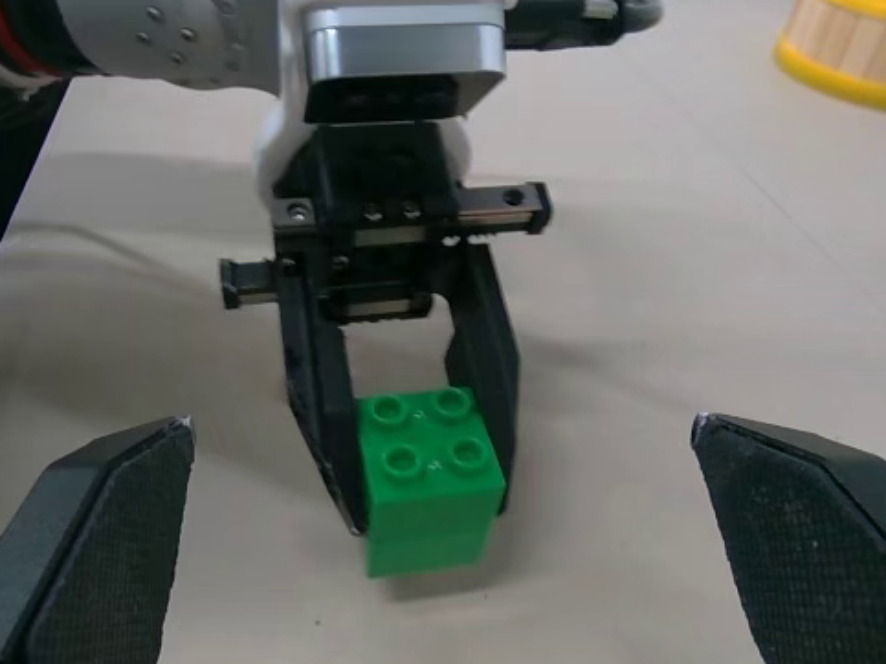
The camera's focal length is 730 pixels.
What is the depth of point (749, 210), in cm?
36.6
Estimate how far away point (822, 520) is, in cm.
7.4
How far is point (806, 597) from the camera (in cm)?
7.7
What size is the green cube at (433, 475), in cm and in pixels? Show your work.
Actual size ≈ 4.8 cm
Opposite edges: (427, 393), (440, 566)
Size in pixels = √((440 − 427)² + (566 − 393)²) = 173 px
